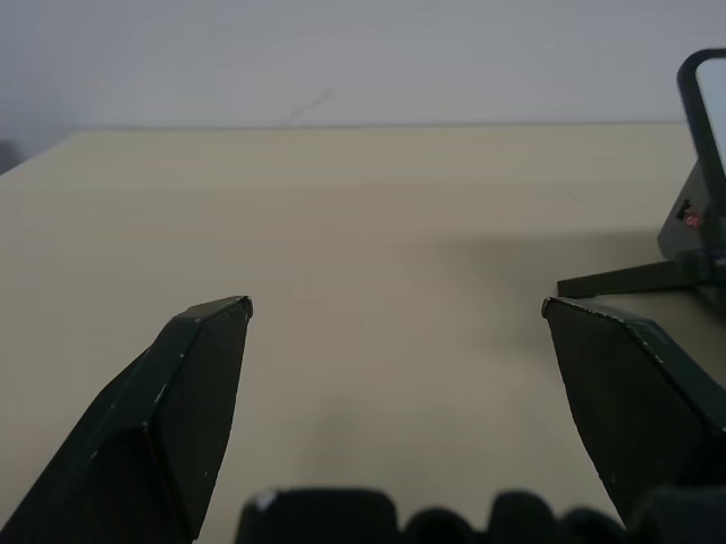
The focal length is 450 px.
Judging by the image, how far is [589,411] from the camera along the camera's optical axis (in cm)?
8.3

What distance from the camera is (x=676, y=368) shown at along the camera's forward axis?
0.218 feet

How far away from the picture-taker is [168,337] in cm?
7.1

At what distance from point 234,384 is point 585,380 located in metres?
0.069

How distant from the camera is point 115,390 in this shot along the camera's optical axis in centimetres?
6.2

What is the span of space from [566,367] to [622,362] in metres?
0.019

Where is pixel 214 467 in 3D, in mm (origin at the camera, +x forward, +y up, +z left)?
(78, -34, 26)

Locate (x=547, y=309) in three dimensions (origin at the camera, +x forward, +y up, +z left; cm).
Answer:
(10.5, -0.9, -4.3)

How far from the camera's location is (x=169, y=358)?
0.218 feet

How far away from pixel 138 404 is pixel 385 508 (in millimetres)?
35

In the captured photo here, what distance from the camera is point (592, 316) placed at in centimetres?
8.5

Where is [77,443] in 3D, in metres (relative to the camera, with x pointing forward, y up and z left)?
(0.057, -0.022, 0.037)

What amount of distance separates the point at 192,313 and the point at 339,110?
493 mm

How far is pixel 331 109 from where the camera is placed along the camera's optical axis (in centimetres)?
52.9

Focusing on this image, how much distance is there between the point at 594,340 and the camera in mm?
84

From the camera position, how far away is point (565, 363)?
94mm
